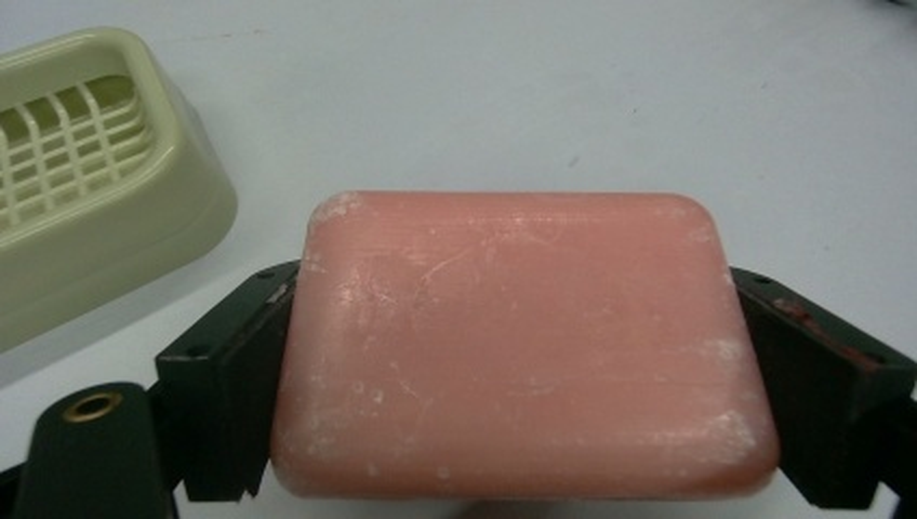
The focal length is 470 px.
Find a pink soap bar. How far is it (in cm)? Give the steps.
Position in the image: (520, 362)
Edges: (289, 344), (752, 348)
Apparent size = sqrt((752 - 289)^2 + (348 - 344)^2) = 463 px
Physical size ≈ 6.8 cm
Depth = focal length * physical size / apparent size = 470 * 6.8 / 463 = 6.9 cm
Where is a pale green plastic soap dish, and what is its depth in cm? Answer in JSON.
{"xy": [120, 195], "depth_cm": 12.3}
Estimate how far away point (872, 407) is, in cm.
5.9
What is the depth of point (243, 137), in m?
0.18
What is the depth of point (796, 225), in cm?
14.9
